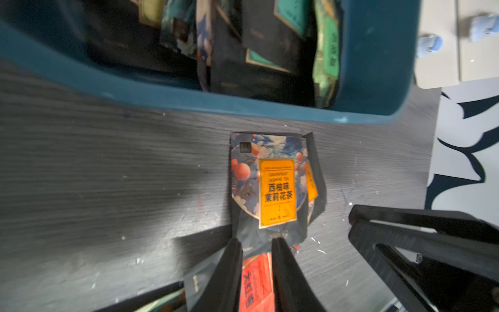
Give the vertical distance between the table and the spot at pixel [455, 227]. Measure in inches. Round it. 4 in
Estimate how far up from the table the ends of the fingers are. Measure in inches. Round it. 2 in
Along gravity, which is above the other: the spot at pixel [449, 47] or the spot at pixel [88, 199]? The spot at pixel [449, 47]
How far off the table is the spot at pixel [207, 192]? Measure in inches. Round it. 0 in
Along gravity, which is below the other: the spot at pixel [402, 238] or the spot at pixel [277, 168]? The spot at pixel [277, 168]
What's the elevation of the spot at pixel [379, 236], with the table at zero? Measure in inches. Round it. 3 in
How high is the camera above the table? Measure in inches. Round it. 5 in
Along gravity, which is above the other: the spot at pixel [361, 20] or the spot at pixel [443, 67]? The spot at pixel [443, 67]
